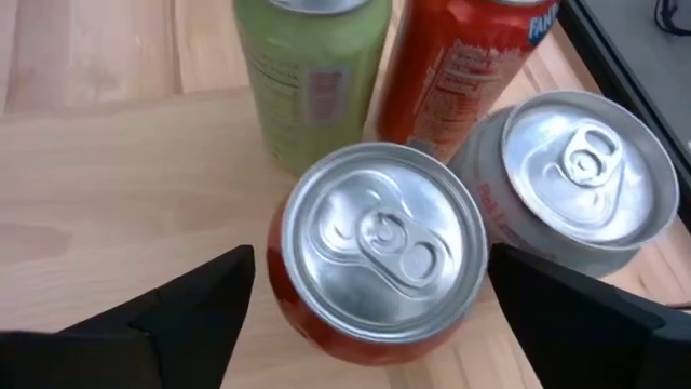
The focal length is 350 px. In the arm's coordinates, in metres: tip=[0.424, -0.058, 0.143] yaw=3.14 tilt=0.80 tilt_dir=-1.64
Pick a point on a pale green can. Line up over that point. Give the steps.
Pale green can: at (313, 39)
Spot straight below the gripper: (377, 256)
Error right in the picture: about -0.023 m
Error up in the picture: about 0.080 m
Picture right, in the arm's axes = (cos(yaw), sin(yaw)) = (cos(3.14), sin(3.14)) = (-1.000, 0.002)
Picture up, in the arm's axes = (-sin(yaw), cos(yaw)) = (-0.002, -1.000)
Move = error right * picture right + error up * picture up = -0.023 * (-1.000, 0.002) + 0.080 * (-0.002, -1.000) = (0.023, -0.080) m
Target = tip + move = (0.424, -0.058) + (0.023, -0.080) = (0.447, -0.138) m
Length of the move = sqrt(0.023^2 + (-0.080)^2) = 0.083 m
Lined up to begin with (within 0.02 m)? 0.083 >= 0.02, so no
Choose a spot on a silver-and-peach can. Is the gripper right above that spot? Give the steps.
Silver-and-peach can: at (563, 166)
Spot straight below the gripper: (377, 256)
Error right in the picture: about 0.058 m
Error up in the picture: about 0.026 m
Picture right, in the arm's axes = (cos(yaw), sin(yaw)) = (cos(3.14), sin(3.14)) = (-1.000, 0.002)
Picture up, in the arm's axes = (-sin(yaw), cos(yaw)) = (-0.002, -1.000)
Move = error right * picture right + error up * picture up = 0.058 * (-1.000, 0.002) + 0.026 * (-0.002, -1.000) = (-0.058, -0.026) m
Target = tip + move = (0.424, -0.058) + (-0.058, -0.026) = (0.366, -0.084) m
Length of the move = sqrt((-0.058)^2 + (-0.026)^2) = 0.064 m
Lined up (within 0.02 m)? 0.064 >= 0.02, so no
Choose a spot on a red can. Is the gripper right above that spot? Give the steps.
Red can: at (469, 39)
Spot straight below the gripper: (377, 256)
Error right in the picture: about 0.042 m
Error up in the picture: about 0.093 m
Picture right, in the arm's axes = (cos(yaw), sin(yaw)) = (cos(3.14), sin(3.14)) = (-1.000, 0.002)
Picture up, in the arm's axes = (-sin(yaw), cos(yaw)) = (-0.002, -1.000)
Move = error right * picture right + error up * picture up = 0.042 * (-1.000, 0.002) + 0.093 * (-0.002, -1.000) = (-0.042, -0.093) m
Target = tip + move = (0.424, -0.058) + (-0.042, -0.093) = (0.382, -0.151) m
Length of the move = sqrt((-0.042)^2 + (-0.093)^2) = 0.102 m
Lined up (within 0.02 m)? 0.102 >= 0.02, so no
